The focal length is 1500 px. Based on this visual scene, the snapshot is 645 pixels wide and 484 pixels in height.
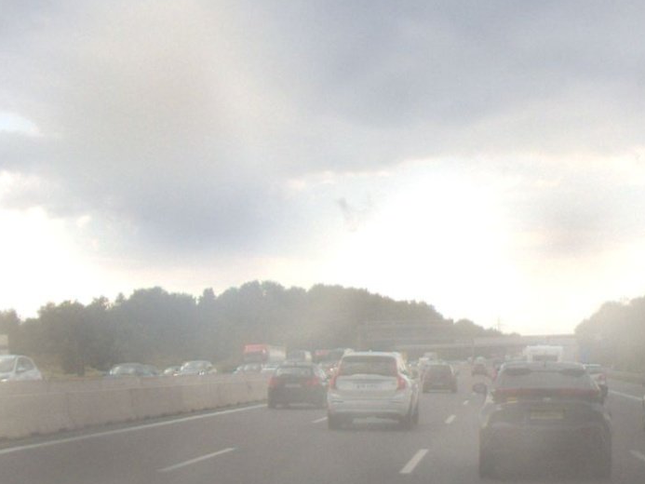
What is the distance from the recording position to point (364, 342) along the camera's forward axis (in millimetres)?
33116

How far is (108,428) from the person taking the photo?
3349 centimetres

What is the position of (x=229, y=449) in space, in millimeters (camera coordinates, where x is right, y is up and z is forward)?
(-1617, -3431, 26327)

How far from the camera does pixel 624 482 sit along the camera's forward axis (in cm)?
1828

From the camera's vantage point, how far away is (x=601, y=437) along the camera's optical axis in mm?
18413

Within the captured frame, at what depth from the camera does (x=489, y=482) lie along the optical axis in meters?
18.4

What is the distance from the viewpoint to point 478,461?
60.6ft

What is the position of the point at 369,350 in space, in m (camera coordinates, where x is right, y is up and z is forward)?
(1.02, -2.29, 33.35)

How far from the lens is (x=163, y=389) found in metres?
44.1

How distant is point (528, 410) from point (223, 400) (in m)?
34.7

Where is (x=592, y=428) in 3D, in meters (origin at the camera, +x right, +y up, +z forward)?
(3.35, -2.21, 18.42)

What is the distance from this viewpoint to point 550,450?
60.4 feet

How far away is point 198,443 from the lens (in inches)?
1079

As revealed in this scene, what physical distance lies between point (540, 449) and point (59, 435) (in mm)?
13760
